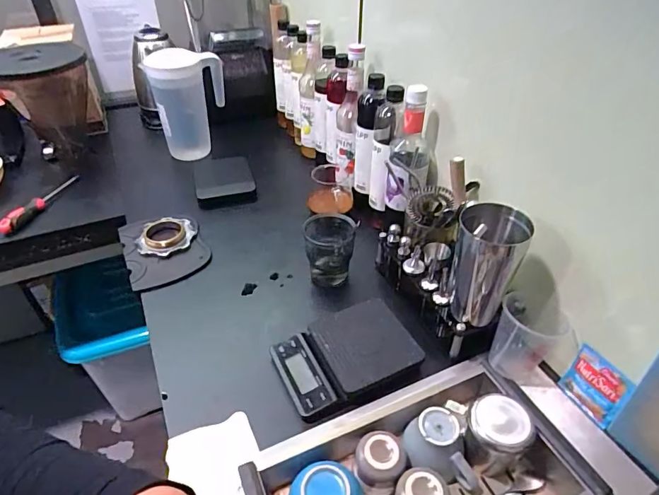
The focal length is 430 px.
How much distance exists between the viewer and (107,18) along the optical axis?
1.304m

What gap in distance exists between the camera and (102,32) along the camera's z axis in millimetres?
1343

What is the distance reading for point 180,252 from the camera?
83.2 centimetres

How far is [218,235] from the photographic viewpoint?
878 millimetres

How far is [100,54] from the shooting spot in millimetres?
1302

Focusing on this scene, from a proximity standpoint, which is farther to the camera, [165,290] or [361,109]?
[361,109]

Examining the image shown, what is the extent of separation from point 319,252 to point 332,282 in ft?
0.217

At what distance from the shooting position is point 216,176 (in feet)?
3.331

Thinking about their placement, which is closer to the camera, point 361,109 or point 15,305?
point 361,109

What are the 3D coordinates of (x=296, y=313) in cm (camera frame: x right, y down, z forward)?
(-5.5, 11.0, 71.7)

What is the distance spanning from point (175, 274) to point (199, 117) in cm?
53.7

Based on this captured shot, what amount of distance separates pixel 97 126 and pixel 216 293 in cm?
71.6

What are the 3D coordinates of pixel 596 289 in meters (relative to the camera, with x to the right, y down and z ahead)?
(0.407, 0.064, 0.659)

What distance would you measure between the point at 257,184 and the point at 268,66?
0.499 metres

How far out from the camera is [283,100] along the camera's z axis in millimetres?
1238

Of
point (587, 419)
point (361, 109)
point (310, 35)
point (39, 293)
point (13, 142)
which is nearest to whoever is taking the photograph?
point (587, 419)

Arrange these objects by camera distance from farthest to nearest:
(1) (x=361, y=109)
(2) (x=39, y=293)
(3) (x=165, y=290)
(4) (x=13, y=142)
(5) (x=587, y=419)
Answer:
(2) (x=39, y=293), (4) (x=13, y=142), (1) (x=361, y=109), (3) (x=165, y=290), (5) (x=587, y=419)

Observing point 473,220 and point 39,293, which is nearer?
point 473,220

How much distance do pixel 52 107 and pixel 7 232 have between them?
39.0cm

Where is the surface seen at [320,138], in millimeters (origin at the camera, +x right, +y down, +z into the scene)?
(-22, -271, 1070)

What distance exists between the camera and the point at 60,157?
1.084m

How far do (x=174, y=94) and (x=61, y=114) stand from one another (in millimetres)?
296

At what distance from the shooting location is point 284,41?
1.146 meters
